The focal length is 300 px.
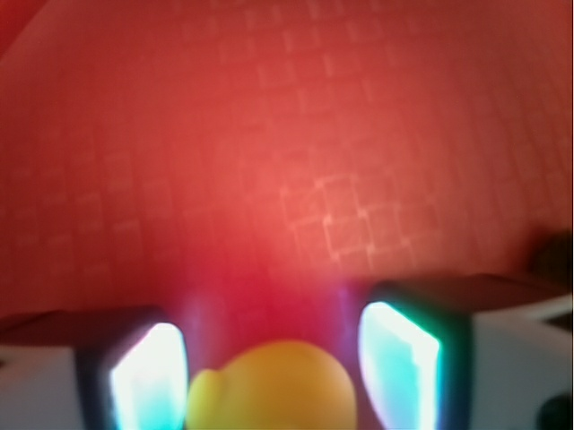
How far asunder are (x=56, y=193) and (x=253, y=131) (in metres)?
0.062

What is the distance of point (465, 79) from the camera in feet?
0.282

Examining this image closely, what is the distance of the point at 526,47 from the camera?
8.7cm

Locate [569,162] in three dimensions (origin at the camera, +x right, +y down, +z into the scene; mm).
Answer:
(94, -18, 83)

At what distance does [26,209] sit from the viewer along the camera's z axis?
0.279ft

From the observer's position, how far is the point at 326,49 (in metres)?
0.088

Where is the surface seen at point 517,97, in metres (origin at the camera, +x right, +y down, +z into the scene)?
(0.077, -0.038, 0.085)

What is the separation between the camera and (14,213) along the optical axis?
8.5cm

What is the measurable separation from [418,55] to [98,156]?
10.2cm

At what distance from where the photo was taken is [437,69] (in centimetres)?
8.6

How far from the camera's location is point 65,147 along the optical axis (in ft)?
0.284

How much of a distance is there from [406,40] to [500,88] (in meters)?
0.033

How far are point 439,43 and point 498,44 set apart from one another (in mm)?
21

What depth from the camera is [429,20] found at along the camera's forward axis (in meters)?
0.088

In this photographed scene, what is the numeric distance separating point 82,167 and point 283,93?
6.4cm

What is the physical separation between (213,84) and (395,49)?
0.057 metres

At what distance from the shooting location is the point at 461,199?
0.249 feet

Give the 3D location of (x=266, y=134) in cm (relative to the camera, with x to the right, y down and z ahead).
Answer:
(-0.2, -2.5, 8.6)
